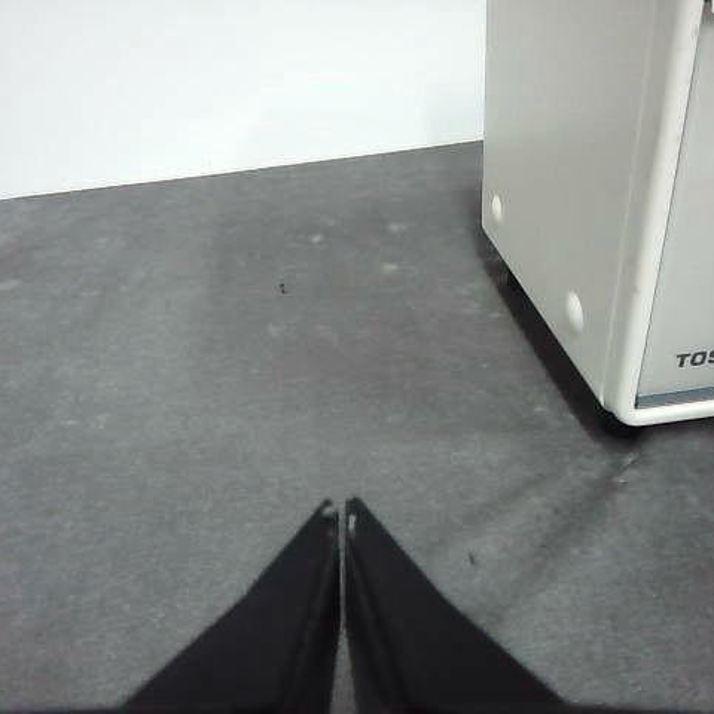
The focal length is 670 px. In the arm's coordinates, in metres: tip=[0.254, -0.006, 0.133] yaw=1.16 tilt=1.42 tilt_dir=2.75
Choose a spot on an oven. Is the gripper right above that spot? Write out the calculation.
Oven: pixel (570, 180)
Spot straight below the gripper: below the picture
Offset right in the picture ≈ 0.096 m
Offset up in the picture ≈ 0.178 m
Picture right, in the arm's axes = (cos(yaw), sin(yaw)) = (cos(1.16), sin(1.16)) = (0.399, 0.917)
Picture up, in the arm's axes = (-sin(yaw), cos(yaw)) = (-0.917, 0.399)
Move = offset right × picture right + offset up × picture up = 0.096 × (0.399, 0.917) + 0.178 × (-0.917, 0.399) = (-0.125, 0.159) m
Goal = tip + move = (0.254, -0.006) + (-0.125, 0.159) = (0.129, 0.153) m
Distance to move = √((-0.125)² + 0.159²) = 0.202 m
Lined up (within 0.02 m)? 0.202 ≥ 0.02, so no
